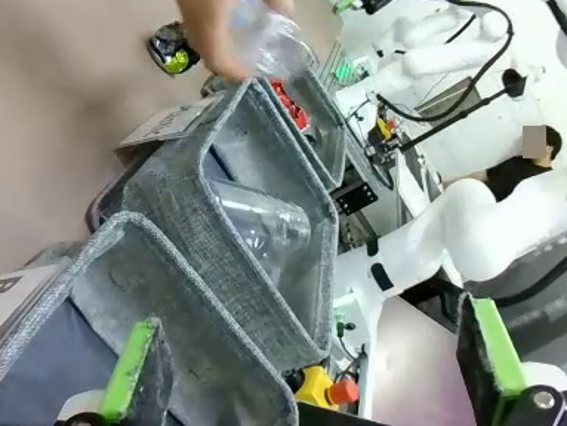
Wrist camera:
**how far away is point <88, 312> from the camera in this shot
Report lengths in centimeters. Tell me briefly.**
Relative to the camera, point <88, 312> sits at a depth of 38.5 centimeters.

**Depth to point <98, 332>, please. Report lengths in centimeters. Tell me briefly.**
The distance between the lens and point <98, 332> is 39.1 centimeters.

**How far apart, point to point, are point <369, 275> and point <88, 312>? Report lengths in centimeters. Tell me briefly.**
The distance separating point <369, 275> and point <88, 312> is roughly 65.5 centimeters.

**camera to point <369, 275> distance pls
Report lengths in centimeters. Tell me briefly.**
Measured from the camera, point <369, 275> is 96.5 centimeters away.

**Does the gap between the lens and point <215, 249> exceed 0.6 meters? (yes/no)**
no

